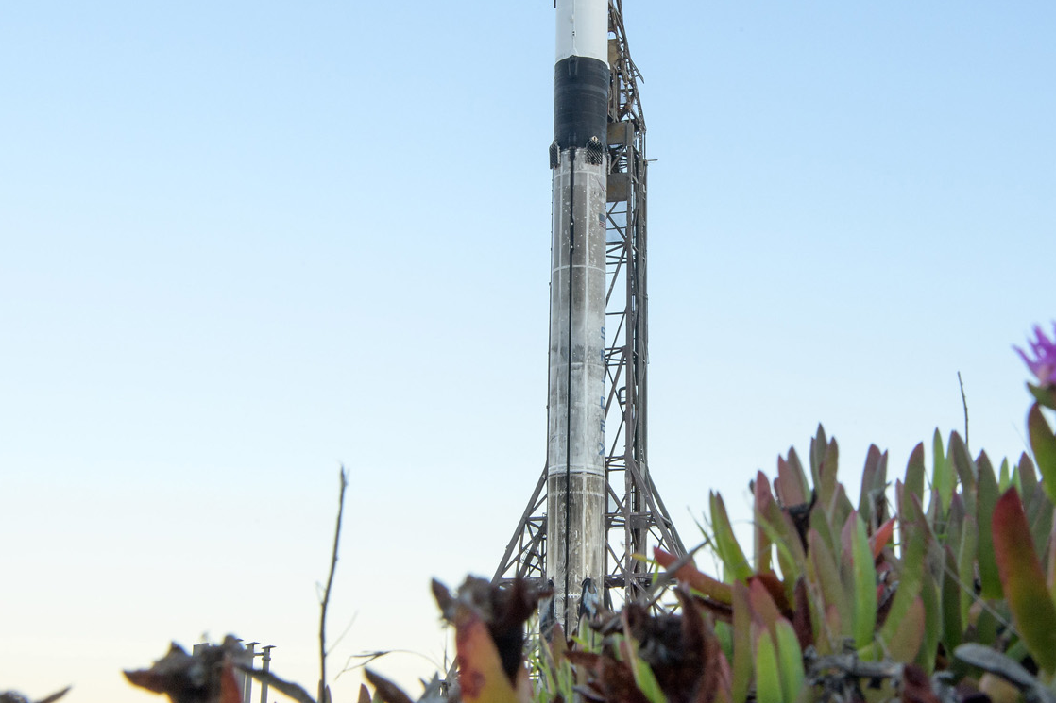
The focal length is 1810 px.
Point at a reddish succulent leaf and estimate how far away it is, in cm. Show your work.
Location: (1026, 584)
Edges: (1002, 493), (1051, 673)
Span in pixels = √((1051 - 1002)² + (673 - 493)²) = 187 px
True span ≈ 7.5 cm
Depth = focal length × true span / span in pixels = 1810 × 7.5 / 187 = 72.6 cm
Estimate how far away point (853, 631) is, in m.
0.759
